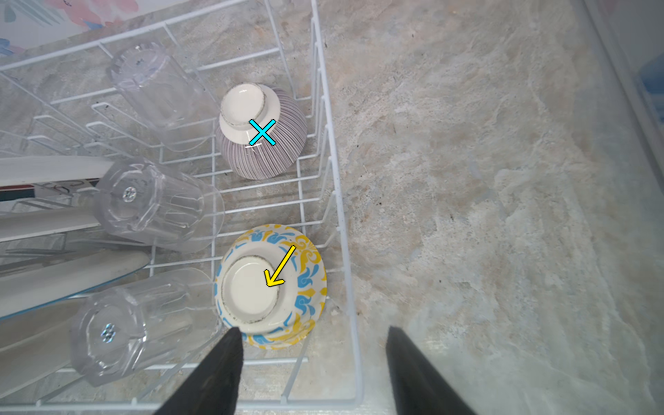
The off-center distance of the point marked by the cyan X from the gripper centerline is 5.0 centimetres to the left.
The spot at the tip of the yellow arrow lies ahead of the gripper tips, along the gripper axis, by 8.5 centimetres.
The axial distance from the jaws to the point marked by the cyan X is 18.3 centimetres.
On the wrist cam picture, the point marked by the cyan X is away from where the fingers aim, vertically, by 4.5 centimetres up.
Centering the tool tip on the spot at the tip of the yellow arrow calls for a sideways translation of 3.5 centimetres to the left.
